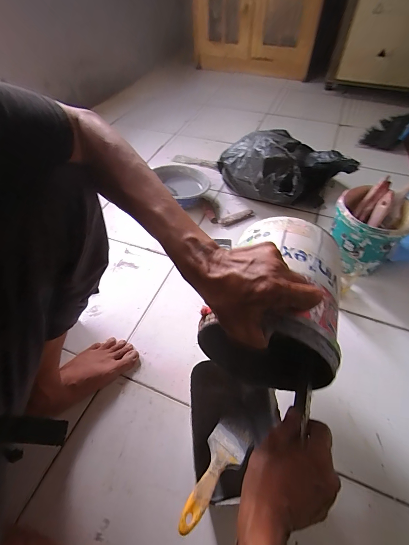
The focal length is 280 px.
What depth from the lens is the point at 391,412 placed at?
503 millimetres

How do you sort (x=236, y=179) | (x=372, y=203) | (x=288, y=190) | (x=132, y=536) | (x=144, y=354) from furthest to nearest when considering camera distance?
(x=236, y=179) → (x=288, y=190) → (x=372, y=203) → (x=144, y=354) → (x=132, y=536)

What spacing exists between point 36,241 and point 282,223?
0.316 m

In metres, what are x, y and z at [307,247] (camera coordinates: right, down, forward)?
(0.136, -0.034, 0.367)

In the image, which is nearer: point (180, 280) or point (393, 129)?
point (180, 280)

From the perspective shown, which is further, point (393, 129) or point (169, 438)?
point (393, 129)

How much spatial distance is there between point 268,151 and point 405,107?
97.3 centimetres

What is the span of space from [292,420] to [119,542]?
1.067 feet

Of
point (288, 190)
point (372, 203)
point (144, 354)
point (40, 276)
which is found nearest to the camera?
point (40, 276)

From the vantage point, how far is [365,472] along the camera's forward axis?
449 millimetres

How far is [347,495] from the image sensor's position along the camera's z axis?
0.434 metres

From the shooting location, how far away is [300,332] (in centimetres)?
29.3

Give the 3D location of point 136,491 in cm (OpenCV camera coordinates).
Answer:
(-10.9, 35.0, 44.1)

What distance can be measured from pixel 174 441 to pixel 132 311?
0.287m

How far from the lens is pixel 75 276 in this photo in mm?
340

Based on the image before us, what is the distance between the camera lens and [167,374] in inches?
21.68

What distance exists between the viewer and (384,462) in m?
0.456

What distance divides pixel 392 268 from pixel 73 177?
73.4cm

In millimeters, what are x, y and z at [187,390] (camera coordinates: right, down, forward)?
(-33, 227, 531)

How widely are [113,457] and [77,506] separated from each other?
0.074 meters

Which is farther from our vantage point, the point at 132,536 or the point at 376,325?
the point at 376,325

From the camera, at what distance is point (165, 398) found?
1.724ft

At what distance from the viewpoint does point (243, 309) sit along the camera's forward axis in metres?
0.275
